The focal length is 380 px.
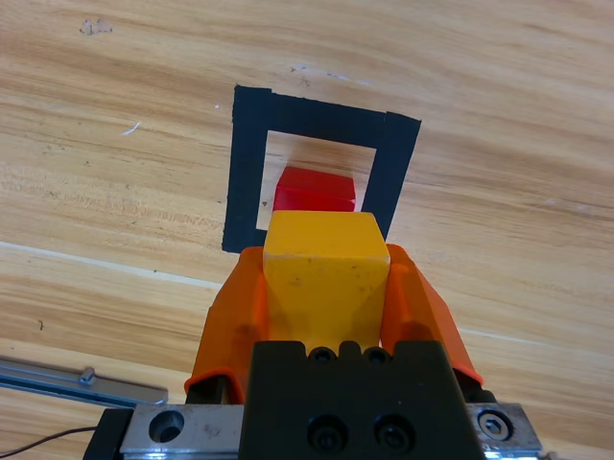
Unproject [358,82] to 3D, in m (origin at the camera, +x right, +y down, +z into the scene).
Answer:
(0.027, -0.082, 0.197)

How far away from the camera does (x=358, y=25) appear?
186mm

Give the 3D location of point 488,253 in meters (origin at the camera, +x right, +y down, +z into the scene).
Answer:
(0.114, 0.010, 0.235)

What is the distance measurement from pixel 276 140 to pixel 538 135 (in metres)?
0.14

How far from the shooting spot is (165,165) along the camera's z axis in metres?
0.23

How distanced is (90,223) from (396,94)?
20.8 centimetres

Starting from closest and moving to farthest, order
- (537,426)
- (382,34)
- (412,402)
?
(412,402) → (382,34) → (537,426)

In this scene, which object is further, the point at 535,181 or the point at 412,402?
the point at 535,181

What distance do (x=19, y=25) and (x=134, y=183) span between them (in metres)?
0.10

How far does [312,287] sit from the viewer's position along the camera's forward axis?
0.12m

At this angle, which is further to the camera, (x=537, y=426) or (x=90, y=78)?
(x=537, y=426)

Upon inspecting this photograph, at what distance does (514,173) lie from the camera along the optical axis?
0.694 feet

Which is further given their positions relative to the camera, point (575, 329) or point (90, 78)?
point (575, 329)

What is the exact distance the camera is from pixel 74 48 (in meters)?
0.20

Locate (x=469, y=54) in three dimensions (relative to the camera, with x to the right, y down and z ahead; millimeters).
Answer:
(82, -93, 187)

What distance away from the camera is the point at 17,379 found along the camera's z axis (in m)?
0.30

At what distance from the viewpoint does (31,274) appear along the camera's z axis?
27.0 cm

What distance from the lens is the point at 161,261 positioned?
256 millimetres

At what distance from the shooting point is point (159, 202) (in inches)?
9.31

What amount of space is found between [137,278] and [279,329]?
17.2cm

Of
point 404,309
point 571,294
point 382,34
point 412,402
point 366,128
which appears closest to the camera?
point 412,402

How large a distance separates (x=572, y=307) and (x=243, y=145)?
23.7 centimetres

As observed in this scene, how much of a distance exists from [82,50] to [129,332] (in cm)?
19.4
